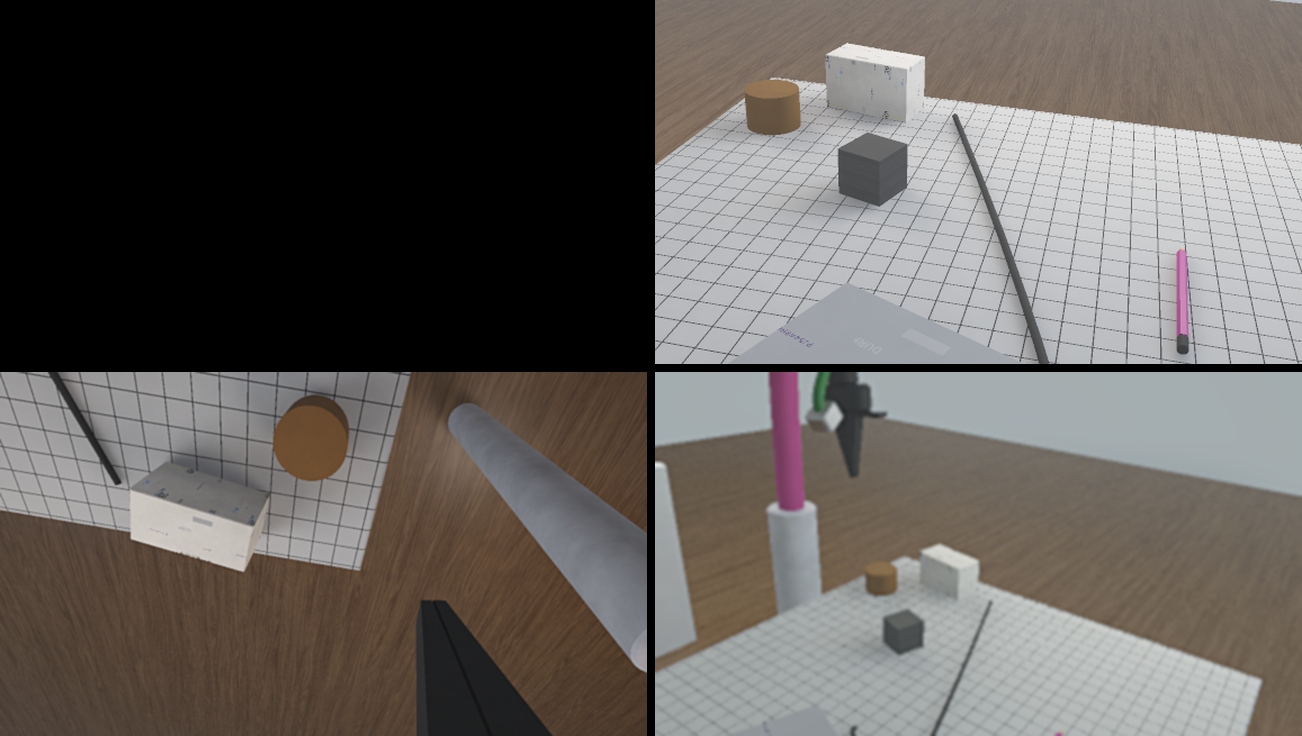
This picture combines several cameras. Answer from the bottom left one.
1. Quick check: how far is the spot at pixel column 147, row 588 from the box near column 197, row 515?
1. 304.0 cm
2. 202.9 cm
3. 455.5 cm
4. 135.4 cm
4
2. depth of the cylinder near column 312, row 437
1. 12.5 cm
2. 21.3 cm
2
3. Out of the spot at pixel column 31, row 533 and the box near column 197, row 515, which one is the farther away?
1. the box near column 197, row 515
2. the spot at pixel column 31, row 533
2
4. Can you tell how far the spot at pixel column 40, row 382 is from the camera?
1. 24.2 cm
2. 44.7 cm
1
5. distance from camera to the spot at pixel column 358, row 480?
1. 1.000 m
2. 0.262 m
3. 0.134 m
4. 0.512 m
2
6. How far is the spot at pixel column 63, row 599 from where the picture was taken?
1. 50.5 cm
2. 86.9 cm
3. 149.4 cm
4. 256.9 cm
3
